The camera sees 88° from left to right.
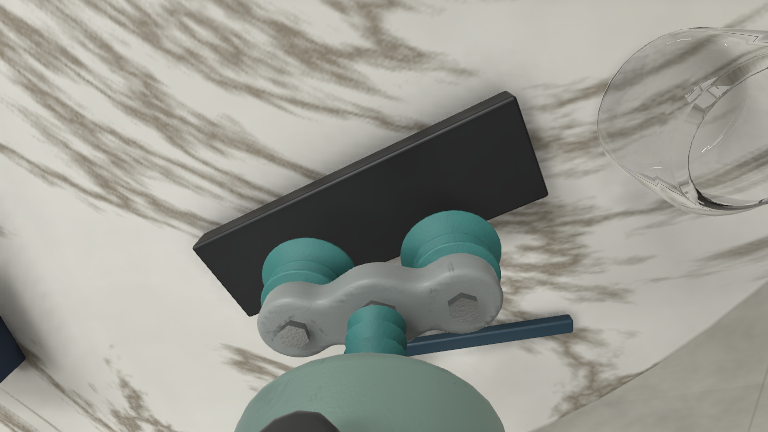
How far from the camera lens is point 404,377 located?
6.2 centimetres

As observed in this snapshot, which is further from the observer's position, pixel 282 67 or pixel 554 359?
pixel 554 359

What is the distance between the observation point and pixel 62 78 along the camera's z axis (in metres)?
0.21

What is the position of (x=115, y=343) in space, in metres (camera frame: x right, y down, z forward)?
(-0.200, 0.095, 0.295)

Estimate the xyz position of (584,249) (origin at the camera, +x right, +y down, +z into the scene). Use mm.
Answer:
(128, 21, 252)

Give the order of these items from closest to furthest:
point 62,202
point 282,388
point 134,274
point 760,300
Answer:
point 282,388 → point 62,202 → point 134,274 → point 760,300

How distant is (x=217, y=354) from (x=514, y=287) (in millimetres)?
223

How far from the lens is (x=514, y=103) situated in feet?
0.64

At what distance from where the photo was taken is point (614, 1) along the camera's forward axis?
18.9cm

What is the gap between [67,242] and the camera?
0.836 ft

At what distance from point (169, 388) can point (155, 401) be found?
2.2cm

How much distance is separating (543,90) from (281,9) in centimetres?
13.9

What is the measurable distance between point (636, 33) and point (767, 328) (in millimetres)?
1084

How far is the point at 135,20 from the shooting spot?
0.20 metres

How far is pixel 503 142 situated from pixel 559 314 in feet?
0.47

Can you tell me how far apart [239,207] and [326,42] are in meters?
0.11

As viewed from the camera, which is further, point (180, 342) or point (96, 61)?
point (180, 342)

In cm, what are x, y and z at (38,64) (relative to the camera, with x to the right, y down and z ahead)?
(-17.9, -7.9, 20.5)

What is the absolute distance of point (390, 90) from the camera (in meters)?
0.21

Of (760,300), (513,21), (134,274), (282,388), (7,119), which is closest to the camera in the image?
(282,388)

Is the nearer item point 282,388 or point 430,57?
point 282,388

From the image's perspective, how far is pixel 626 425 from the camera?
41.71 inches

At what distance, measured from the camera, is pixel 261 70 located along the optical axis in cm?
20.5
